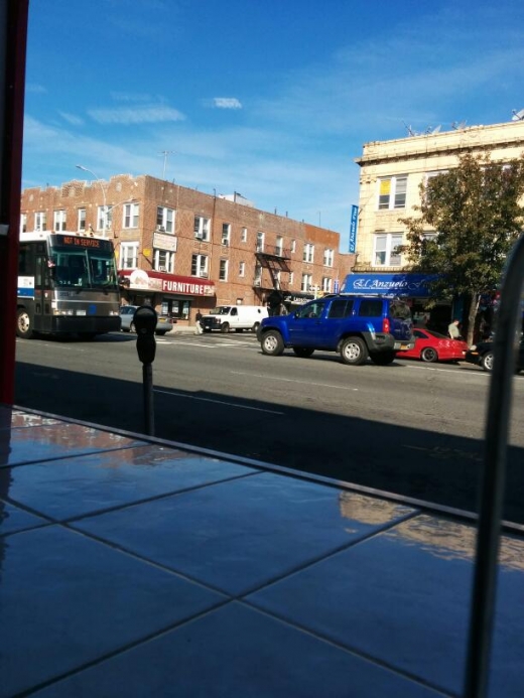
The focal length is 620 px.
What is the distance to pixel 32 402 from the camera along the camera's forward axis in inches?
356

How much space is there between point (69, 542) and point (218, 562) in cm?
75

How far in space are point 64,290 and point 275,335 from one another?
6581 millimetres

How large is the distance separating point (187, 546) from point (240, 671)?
3.38 ft

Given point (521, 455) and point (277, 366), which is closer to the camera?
point (521, 455)

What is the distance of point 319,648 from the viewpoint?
2180 millimetres

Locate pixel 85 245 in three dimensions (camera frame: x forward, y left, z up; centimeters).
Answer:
(1978, 560, 329)

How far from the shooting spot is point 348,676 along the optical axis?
2.02 meters

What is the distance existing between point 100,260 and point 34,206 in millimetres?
32210

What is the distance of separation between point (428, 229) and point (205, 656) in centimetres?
2989

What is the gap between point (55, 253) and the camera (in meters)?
19.0

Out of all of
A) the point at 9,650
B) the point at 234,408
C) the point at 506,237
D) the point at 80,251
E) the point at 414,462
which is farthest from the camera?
the point at 506,237

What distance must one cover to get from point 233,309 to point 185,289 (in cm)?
626

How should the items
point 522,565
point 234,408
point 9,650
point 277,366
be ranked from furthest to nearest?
1. point 277,366
2. point 234,408
3. point 522,565
4. point 9,650

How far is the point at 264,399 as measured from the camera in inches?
400

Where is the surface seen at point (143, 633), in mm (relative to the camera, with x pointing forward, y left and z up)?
(2232, 423, -1016)

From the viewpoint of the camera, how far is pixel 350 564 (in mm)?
2879

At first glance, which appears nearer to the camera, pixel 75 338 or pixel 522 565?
pixel 522 565

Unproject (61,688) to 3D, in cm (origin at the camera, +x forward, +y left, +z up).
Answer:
(191, 61, -104)

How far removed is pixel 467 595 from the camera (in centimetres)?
260

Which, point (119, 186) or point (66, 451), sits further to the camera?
point (119, 186)

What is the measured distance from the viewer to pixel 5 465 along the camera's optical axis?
4.26 m

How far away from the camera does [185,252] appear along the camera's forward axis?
152 ft
